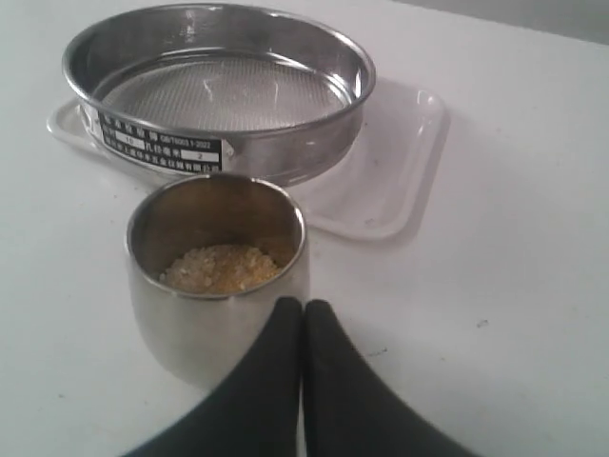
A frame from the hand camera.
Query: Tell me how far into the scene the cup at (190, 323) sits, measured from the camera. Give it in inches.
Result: 6.8
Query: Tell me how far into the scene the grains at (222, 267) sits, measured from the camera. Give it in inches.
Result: 8.9
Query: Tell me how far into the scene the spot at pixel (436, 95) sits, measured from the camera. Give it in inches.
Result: 16.7
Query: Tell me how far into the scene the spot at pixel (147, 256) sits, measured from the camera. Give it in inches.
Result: 8.1
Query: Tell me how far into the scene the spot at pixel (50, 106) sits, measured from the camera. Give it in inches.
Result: 15.0
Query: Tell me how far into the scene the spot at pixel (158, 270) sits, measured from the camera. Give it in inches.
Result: 8.7
